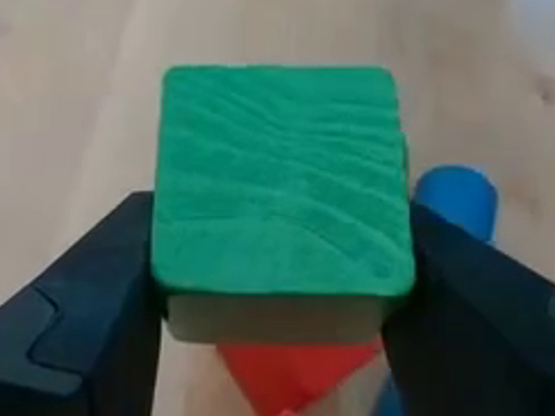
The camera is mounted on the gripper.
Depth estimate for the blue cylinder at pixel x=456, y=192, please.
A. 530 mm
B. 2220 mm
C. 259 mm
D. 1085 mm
C
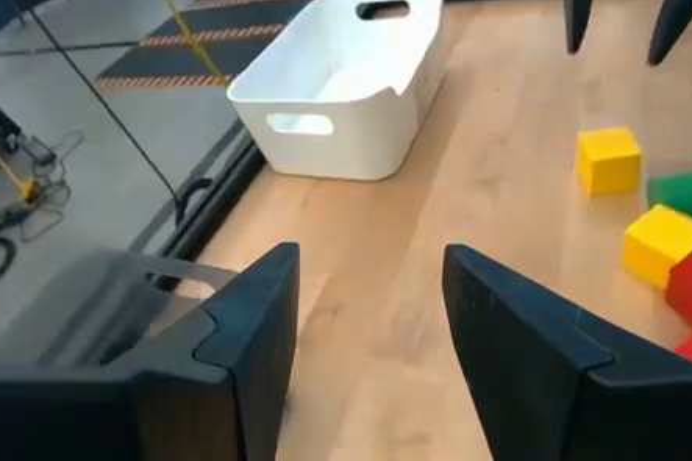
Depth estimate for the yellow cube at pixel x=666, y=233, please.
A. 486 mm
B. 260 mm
B
